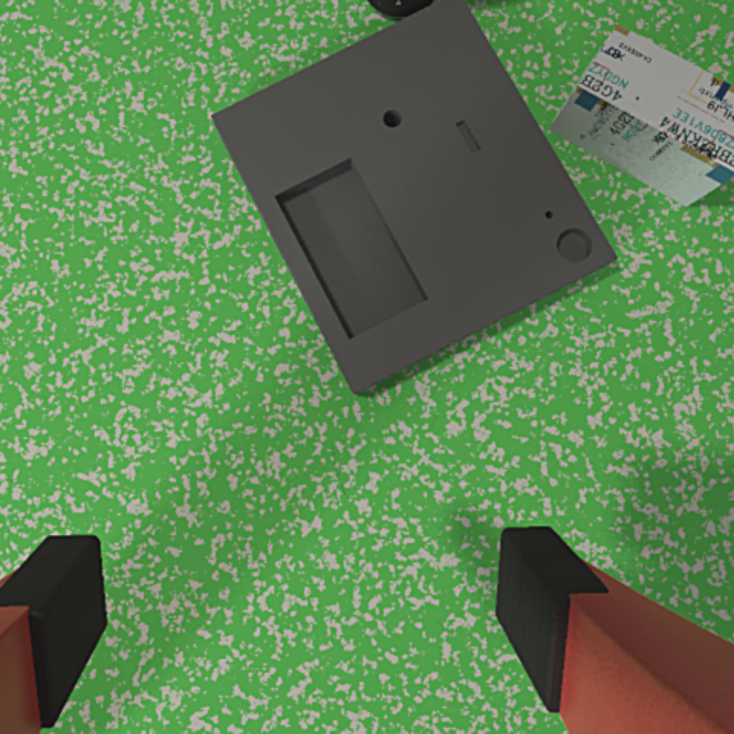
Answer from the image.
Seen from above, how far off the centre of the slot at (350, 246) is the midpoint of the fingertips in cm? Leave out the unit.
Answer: 13.9
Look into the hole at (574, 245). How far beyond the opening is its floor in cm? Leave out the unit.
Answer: 0.8
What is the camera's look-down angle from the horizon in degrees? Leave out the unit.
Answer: 83
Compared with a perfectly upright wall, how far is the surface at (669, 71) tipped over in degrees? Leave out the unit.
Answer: 90
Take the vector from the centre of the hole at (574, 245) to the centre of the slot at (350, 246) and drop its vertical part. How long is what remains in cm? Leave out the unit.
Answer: 13.5
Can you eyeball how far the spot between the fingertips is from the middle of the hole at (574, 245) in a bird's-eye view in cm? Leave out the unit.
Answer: 20.2
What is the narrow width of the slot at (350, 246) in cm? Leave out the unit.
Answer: 5.4
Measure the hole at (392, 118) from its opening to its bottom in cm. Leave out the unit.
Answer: 1.7
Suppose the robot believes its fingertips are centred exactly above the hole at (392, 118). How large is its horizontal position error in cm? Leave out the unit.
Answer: 22.4
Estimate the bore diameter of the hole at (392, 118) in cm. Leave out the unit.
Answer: 1.2
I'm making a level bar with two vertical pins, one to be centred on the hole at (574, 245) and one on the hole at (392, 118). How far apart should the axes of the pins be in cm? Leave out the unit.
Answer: 13.6
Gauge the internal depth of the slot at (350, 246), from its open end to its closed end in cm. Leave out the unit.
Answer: 1.1
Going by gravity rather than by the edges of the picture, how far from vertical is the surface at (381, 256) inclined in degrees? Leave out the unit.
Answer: 90
